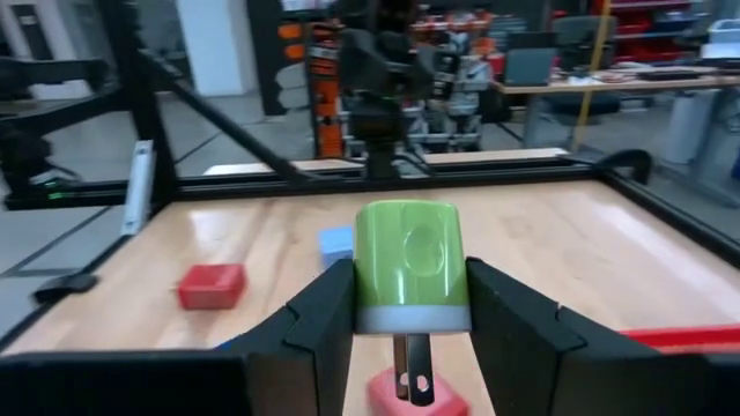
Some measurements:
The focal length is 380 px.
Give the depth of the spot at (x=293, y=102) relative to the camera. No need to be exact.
2.6 m
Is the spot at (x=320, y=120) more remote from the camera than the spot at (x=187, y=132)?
nope
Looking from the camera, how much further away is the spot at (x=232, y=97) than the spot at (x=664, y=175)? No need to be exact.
2.1 m
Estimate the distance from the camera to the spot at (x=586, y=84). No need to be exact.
2.0 m
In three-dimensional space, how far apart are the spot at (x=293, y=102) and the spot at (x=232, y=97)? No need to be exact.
2.6 m
